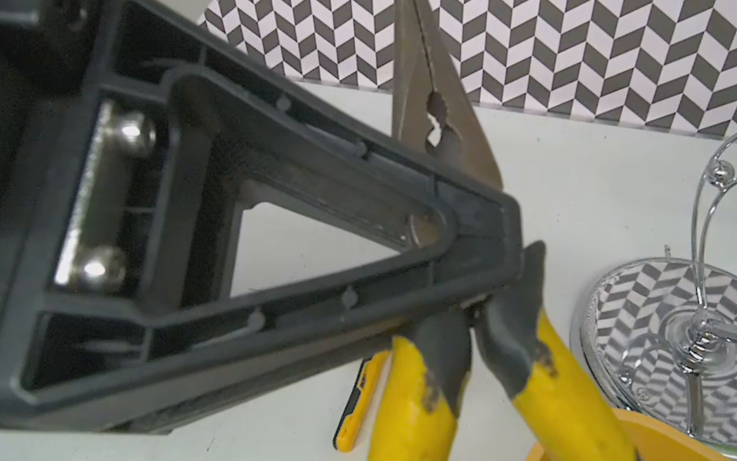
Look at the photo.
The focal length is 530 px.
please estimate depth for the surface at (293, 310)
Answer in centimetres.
8.2 cm.

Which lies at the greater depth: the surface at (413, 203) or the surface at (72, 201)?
The surface at (413, 203).

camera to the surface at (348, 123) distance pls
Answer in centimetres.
9.1 cm.

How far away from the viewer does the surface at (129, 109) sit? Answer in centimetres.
8.1 cm.

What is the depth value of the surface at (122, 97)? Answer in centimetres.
7.9 cm.

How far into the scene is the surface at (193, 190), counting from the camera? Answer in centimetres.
8.8 cm.

